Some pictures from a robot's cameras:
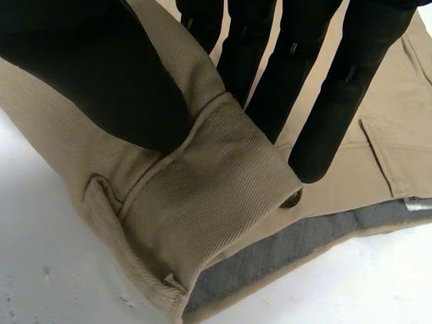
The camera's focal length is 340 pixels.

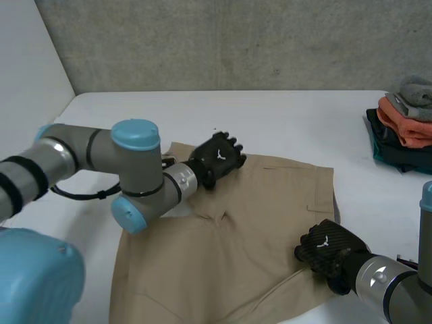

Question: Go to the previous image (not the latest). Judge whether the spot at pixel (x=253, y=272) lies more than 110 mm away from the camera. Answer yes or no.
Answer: yes

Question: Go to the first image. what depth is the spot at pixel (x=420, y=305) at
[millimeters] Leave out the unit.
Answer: 209

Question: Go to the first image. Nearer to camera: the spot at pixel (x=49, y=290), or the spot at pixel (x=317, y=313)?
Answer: spot at pixel (x=49, y=290)

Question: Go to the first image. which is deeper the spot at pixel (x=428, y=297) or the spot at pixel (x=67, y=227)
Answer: spot at pixel (x=428, y=297)

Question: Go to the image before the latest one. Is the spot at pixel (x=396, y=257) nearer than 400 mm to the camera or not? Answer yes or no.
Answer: yes

